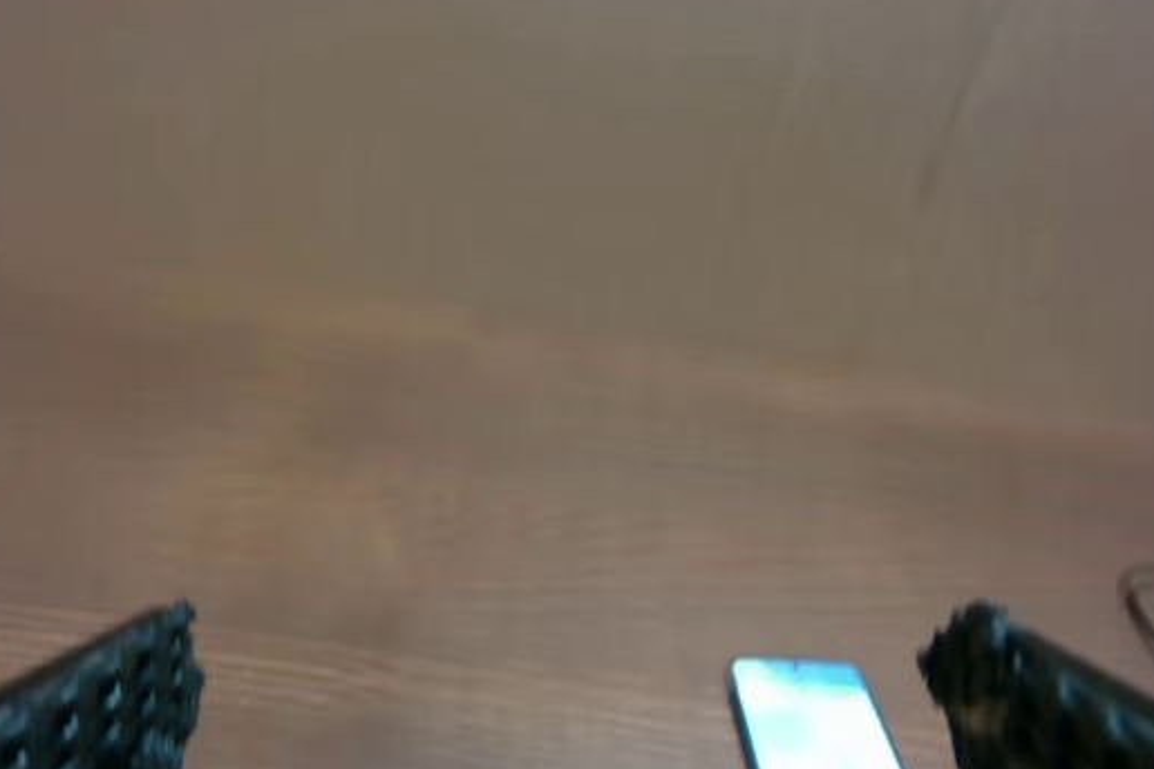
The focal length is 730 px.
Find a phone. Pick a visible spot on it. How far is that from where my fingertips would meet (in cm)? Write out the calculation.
Where the fingertips would meet: at (537, 650), depth ≈ 9.5 cm
Phone: at (812, 723), depth ≈ 36.9 cm
Forward = object depth - fingertip depth = 36.9 - 9.5 = 27.4 cm
Right of the fingertips ≈ 13.8 cm
Down from the fingertips ≈ 13.5 cm
Straight-line distance = sqrt(forward^2 + right^2 + down^2) = sqrt(27.4^2 + 13.8^2 + 13.5^2) = 33.5 cm
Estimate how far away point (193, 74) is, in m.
0.579
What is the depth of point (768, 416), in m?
0.605
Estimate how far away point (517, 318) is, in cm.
68.3
